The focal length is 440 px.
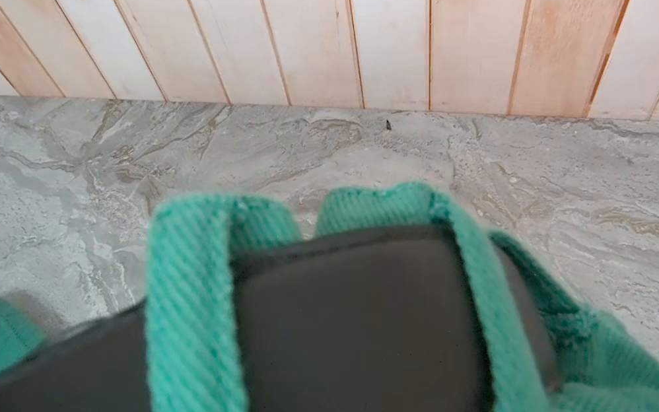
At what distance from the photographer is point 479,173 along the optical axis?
1.197 ft

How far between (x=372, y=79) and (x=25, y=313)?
354mm

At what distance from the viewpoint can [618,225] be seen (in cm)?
31.2

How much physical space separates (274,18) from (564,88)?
0.845ft

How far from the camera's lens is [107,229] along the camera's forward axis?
0.417 meters

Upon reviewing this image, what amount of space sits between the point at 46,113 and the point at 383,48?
0.404 m

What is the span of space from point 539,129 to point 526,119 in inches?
0.61

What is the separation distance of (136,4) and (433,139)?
0.300 meters

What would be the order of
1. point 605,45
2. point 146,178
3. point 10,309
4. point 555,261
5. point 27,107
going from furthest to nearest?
point 27,107
point 146,178
point 10,309
point 605,45
point 555,261

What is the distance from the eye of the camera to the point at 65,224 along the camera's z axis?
0.433 metres

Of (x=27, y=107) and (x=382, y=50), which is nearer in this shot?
(x=382, y=50)

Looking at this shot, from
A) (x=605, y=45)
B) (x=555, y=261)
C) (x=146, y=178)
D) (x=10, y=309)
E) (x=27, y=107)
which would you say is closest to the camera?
(x=555, y=261)

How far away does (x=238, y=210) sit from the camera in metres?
0.061

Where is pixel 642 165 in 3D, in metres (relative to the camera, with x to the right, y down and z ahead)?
(0.247, -0.030, 0.335)

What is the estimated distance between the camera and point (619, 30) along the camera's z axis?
12.56 inches

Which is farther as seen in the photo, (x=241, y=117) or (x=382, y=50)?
(x=241, y=117)

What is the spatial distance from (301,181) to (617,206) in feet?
0.842

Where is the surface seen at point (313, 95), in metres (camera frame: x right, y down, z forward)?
(-0.015, -0.103, 0.457)

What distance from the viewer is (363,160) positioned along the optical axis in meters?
0.402

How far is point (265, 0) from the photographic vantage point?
15.77 inches

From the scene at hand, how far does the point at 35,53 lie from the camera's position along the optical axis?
0.511 metres

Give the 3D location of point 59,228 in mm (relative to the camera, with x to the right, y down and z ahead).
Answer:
(-251, 21, 431)

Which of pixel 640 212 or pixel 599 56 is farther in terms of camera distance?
pixel 599 56
